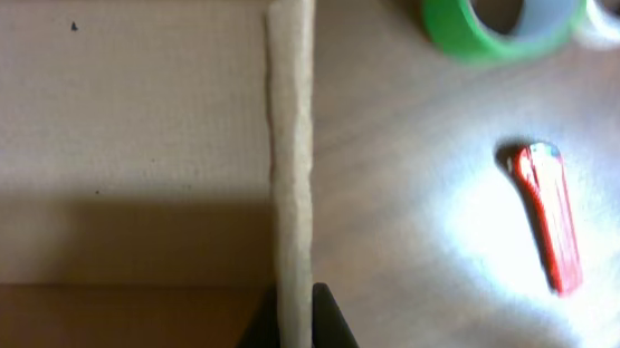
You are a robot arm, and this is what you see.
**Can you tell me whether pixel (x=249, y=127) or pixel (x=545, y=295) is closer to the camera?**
Pixel (x=249, y=127).

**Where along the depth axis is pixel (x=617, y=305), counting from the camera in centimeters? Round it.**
34 cm.

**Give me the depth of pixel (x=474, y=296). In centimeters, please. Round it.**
32 cm.

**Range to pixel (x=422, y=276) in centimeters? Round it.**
31 cm.

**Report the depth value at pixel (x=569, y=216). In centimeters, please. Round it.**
32 cm.

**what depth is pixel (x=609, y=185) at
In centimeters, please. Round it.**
32 cm.

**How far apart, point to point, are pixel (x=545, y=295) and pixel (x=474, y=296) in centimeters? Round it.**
7 cm.

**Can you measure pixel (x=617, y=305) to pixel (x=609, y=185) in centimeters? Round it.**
12 cm.

